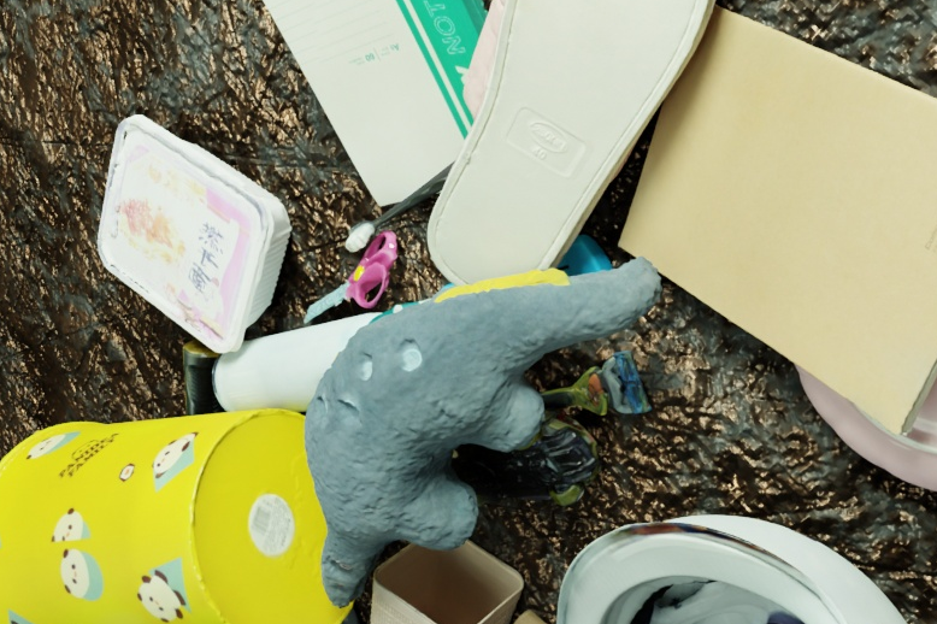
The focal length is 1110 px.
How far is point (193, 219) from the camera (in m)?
0.85
